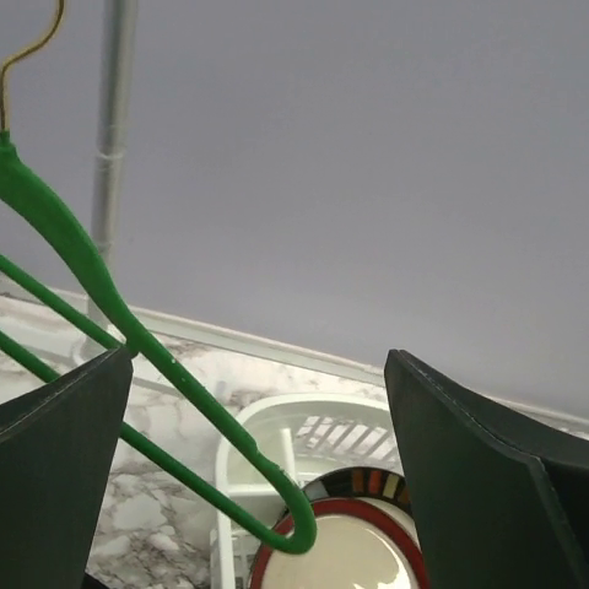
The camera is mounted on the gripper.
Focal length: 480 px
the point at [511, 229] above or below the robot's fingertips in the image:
above
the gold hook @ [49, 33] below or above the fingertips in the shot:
above
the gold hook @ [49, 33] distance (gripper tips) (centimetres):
44.3
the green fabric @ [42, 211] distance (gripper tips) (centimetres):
10.1
